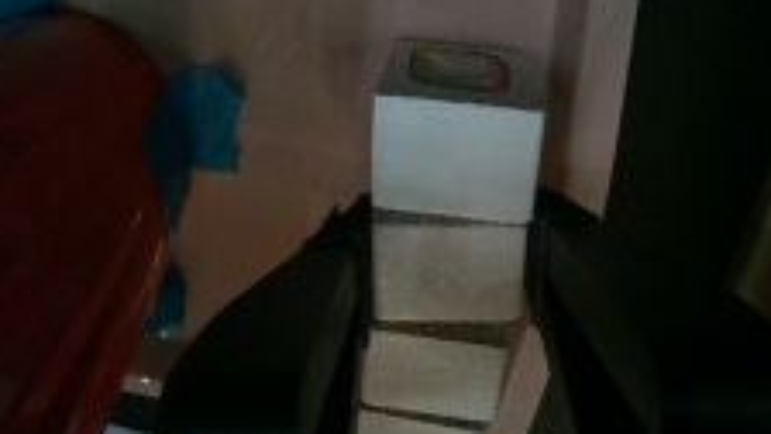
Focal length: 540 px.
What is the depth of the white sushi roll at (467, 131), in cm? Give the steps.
Actual size: about 3.7 cm
Endpoints: (372, 121), (543, 140)
Apparent size = sqrt((543 - 372)^2 + (140 - 121)^2) = 172 px
Depth = focal length * actual size / apparent size = 540 * 3.7 / 172 = 11.6 cm
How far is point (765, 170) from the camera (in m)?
0.153
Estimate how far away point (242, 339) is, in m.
0.081
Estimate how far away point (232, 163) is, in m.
0.161
